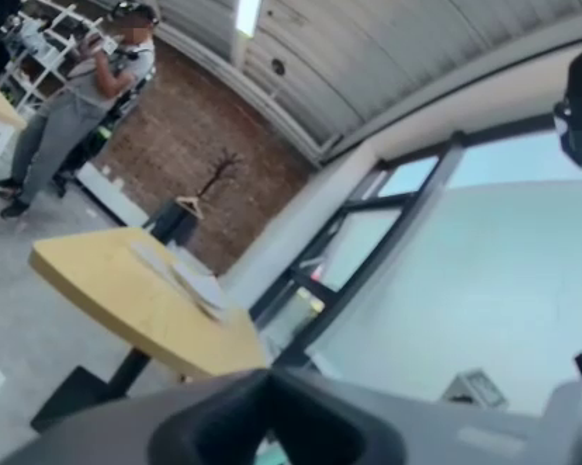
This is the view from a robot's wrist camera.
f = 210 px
the surface at (269, 174) camera depth ... 3.1 m
the surface at (200, 143) observed depth ... 2.8 m
the surface at (317, 106) distance from lens ... 2.7 m
3D distance between the surface at (200, 143) and the surface at (241, 113) ... 0.8 m
the surface at (208, 184) or the surface at (241, 113) farther away ... the surface at (241, 113)
the surface at (159, 158) camera depth ... 2.6 m
the surface at (170, 124) z distance from camera ... 2.7 m
